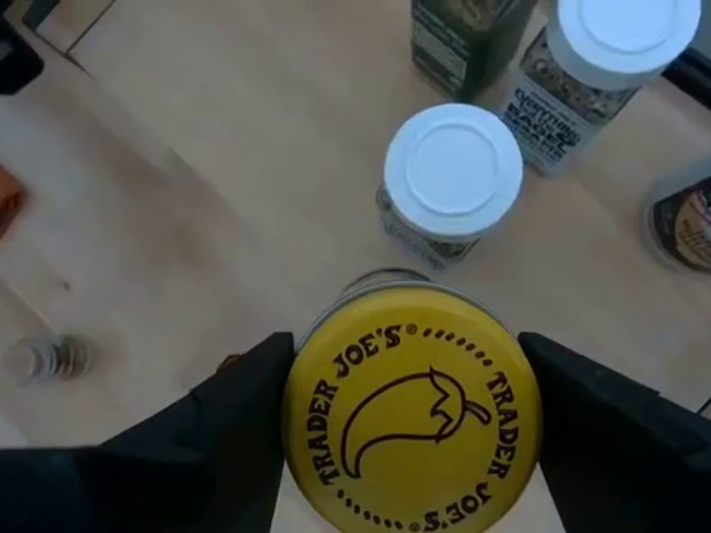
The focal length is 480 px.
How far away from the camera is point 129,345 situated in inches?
16.80

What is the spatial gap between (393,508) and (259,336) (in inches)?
13.54

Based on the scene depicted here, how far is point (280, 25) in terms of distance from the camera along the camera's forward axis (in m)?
0.280

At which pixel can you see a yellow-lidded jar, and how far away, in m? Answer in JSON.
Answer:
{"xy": [412, 403], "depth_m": 0.081}

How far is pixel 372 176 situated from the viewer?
10.45 inches

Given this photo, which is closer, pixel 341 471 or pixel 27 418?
pixel 341 471

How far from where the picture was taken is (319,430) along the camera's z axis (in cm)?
8.2

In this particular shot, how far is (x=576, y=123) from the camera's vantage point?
0.190m

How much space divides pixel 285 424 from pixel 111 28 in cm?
30.3

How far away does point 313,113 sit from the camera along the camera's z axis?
0.273 metres

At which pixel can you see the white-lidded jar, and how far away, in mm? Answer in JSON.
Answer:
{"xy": [452, 169], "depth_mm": 154}

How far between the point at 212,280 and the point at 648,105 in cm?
34.4

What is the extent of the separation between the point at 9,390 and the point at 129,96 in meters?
0.317

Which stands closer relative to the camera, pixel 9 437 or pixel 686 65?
pixel 686 65

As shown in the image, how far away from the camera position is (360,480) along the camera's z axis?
8.2 centimetres

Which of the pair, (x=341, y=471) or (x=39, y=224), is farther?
(x=39, y=224)

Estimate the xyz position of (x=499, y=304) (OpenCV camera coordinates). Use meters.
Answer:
(0.076, 0.020, 0.251)

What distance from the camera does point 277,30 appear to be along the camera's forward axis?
280 millimetres

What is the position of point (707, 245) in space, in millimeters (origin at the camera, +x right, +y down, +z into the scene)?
(150, -9, 201)
